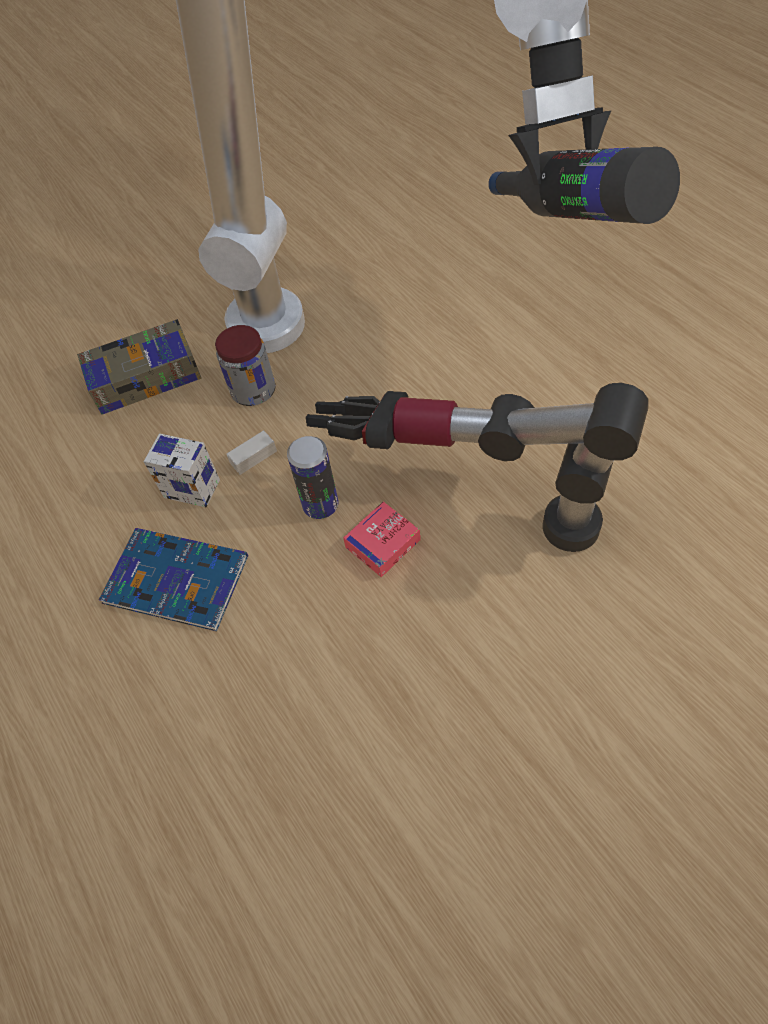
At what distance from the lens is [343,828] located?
903mm

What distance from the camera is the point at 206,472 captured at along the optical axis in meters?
1.130

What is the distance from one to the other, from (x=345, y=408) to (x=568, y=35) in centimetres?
51.1

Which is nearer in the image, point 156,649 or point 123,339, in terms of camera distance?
point 156,649

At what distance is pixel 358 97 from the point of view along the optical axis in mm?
1701

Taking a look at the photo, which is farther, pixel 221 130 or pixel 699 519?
pixel 699 519

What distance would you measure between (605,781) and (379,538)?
41.4 centimetres

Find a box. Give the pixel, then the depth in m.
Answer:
(182, 470), 1.080 m

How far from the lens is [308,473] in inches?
40.50

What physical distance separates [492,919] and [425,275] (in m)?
1.014

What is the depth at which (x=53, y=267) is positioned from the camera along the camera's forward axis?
147.2 centimetres

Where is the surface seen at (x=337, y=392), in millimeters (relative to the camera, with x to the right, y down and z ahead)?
(-74, -191, 1256)

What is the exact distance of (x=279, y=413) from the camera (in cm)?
124.1

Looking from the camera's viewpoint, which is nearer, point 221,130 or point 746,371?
point 221,130

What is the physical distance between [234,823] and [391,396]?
22.60 inches

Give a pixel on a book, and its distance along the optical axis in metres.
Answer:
(175, 578), 1.081 metres

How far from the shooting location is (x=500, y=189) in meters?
1.060

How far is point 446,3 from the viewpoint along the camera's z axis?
188.8 cm

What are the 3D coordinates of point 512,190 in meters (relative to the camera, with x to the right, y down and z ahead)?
(0.169, -0.424, 1.035)
